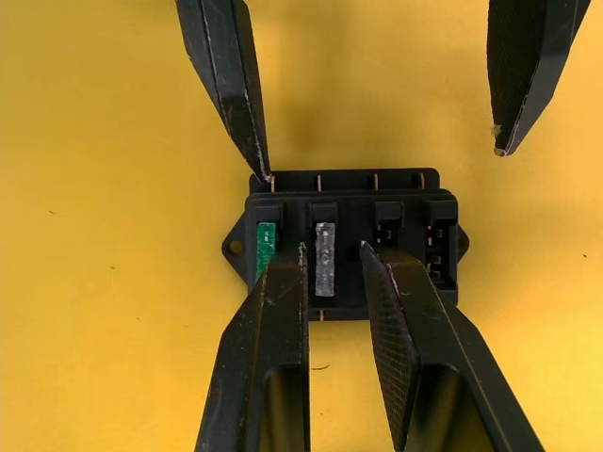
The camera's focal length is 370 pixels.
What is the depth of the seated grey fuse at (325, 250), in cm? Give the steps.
Physical span ≈ 2.3 cm
Edges: (325, 222), (325, 296)
Span in the image = 296 - 222 = 74 px
Distance = focal length * physical span / span in the image = 370 * 2.3 / 74 = 11.5 cm
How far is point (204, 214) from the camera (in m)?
0.13
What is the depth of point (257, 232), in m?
0.11
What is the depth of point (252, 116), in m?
0.10
